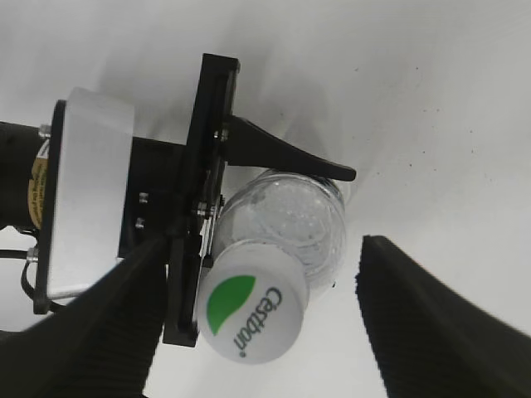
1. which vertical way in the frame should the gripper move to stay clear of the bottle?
Up.
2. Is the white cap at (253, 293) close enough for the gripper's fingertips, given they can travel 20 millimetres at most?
Yes.
